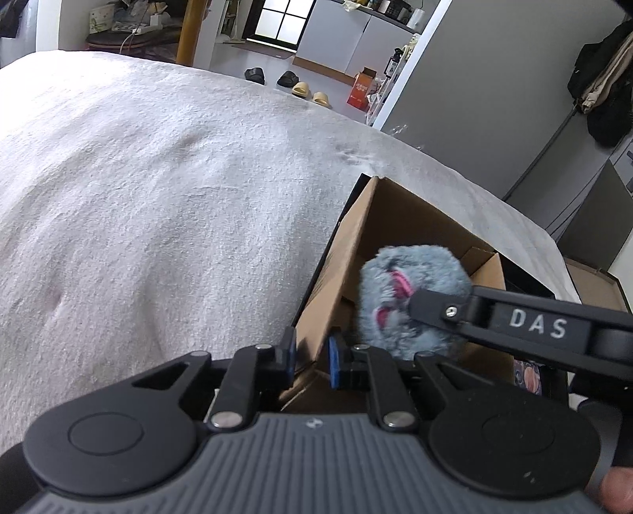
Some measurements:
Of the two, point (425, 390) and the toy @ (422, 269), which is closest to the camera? point (425, 390)
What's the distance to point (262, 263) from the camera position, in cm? 27.8
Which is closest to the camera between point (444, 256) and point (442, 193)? point (444, 256)
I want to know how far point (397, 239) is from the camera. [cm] 28.9
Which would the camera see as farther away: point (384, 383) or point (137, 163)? point (137, 163)
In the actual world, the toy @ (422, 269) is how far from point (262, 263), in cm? 16.0
